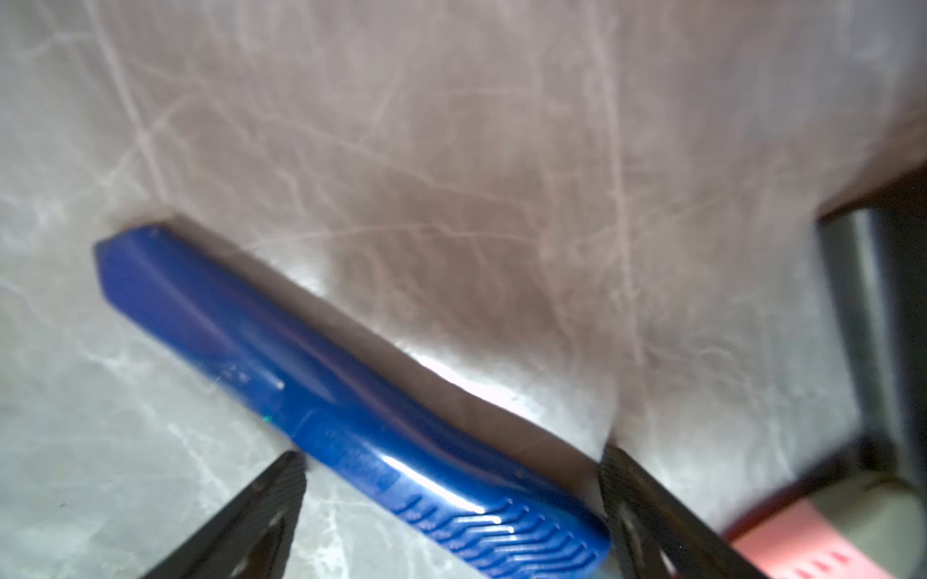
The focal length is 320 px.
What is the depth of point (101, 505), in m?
0.11
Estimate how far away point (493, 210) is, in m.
0.07
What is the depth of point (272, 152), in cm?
6.5
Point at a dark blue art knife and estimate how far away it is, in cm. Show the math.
Position in the image: (322, 382)
Opposite edges: (313, 457), (371, 370)
Size in the image = √((371 − 313)² + (457 − 370)²) = 105 px
Actual size ≈ 2.5 cm
Distance from the camera = focal length × actual size ÷ size in the image = 320 × 2.5 ÷ 105 = 7.6 cm
